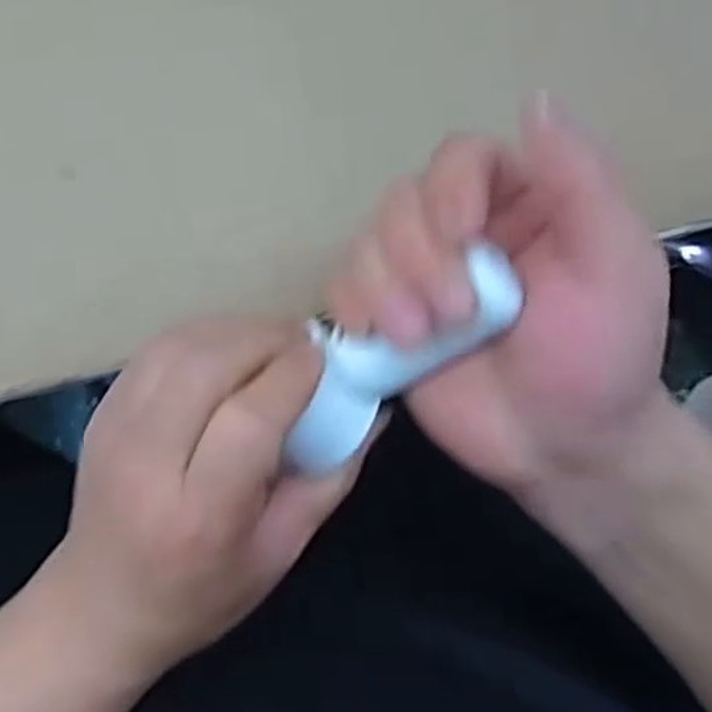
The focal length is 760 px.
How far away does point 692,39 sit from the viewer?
407mm

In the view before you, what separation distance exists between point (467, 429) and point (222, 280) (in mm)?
192

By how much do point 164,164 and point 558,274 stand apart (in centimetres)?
23.7

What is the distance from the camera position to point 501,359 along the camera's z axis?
0.866 ft

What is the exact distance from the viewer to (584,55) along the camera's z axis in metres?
0.415

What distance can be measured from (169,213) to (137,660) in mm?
222

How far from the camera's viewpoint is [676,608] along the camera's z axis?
1.010 feet

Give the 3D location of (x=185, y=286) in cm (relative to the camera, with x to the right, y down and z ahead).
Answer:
(-9.6, -4.1, 41.7)

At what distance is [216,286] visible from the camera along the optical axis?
424mm

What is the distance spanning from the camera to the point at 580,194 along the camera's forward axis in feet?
0.757

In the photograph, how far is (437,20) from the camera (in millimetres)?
407

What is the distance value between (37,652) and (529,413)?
187mm

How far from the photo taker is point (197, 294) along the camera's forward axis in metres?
0.418

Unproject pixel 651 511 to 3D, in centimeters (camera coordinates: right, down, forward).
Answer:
(9.0, 4.4, 28.8)

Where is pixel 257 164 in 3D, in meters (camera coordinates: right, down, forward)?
(-0.057, -0.111, 0.421)

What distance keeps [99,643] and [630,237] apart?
214mm

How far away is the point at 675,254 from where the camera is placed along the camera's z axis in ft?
3.621
